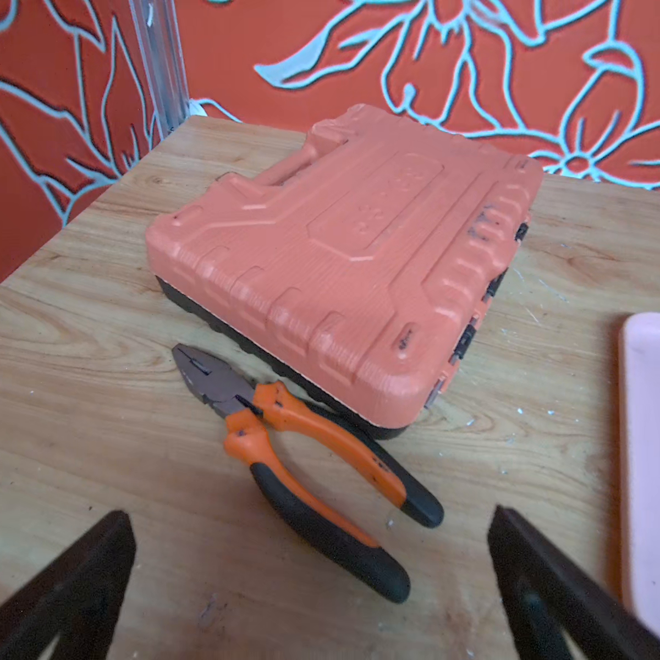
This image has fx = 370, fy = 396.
Distance between end-effector fingertips and the plier handles at (311, 513)? Use a full sentence. The separation between the fingertips and the plier handles at (311, 513) measures 7.3 cm.
